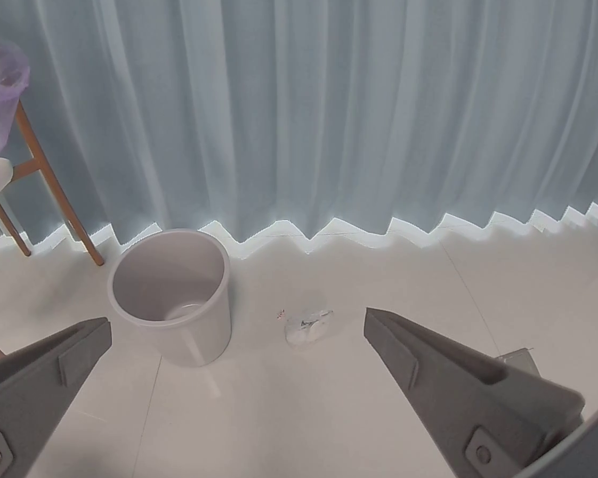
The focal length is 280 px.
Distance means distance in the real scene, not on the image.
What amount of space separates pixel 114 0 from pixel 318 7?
0.421m

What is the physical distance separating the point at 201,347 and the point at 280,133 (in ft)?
1.664

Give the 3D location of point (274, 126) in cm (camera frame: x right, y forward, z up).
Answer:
(-5.4, 63.8, 27.5)

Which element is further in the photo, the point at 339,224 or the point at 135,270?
the point at 339,224

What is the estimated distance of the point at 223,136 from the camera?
613 millimetres

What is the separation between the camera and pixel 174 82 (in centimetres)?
52.6

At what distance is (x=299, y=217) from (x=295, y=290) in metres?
0.233

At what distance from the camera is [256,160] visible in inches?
28.20

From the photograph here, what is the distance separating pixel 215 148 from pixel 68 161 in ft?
1.331

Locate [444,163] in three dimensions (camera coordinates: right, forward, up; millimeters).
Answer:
(422, 740, 197)

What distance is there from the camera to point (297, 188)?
2.555ft

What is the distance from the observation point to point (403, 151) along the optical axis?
2.310 feet

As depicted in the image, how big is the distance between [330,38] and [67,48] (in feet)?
1.995

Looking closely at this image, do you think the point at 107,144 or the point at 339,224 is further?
the point at 339,224

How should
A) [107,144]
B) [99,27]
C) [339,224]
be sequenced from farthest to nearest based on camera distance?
[339,224] > [107,144] > [99,27]

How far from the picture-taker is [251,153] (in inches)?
27.28

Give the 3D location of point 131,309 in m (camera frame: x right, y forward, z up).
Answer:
(-0.329, 0.492, -0.155)

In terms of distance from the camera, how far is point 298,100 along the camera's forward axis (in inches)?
23.55

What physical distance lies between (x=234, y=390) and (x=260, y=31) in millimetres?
755

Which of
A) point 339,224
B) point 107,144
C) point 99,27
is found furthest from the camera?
point 339,224

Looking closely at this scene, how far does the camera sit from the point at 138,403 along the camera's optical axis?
462 millimetres

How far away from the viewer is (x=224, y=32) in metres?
0.455
